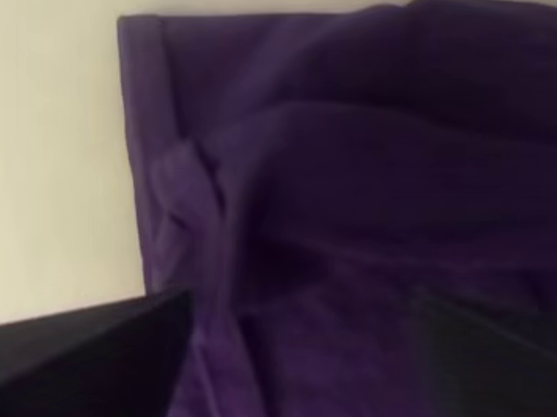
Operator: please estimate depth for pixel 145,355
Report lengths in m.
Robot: 0.085 m.
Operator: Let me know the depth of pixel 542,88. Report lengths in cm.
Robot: 22.9 cm.
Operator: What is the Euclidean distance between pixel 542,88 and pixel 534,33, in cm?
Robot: 3.4 cm.
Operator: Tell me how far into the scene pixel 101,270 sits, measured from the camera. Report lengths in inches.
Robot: 7.3 in.
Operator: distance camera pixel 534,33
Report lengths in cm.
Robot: 24.1 cm.
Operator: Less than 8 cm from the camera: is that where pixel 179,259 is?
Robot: Nope.
